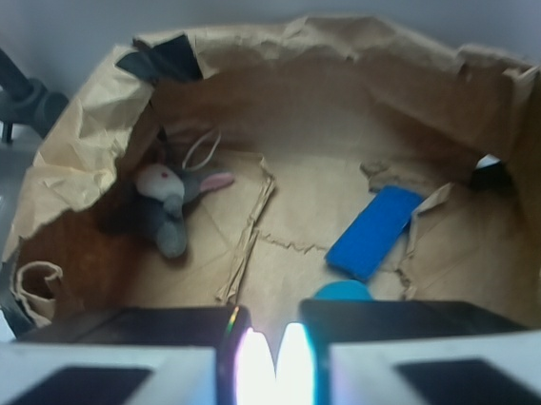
Q1. Give the depth of the sponge relative to the camera. No need to be exact. Answer in a sentence.
A1. Relative to the camera, the sponge sits at a depth of 197 millimeters.

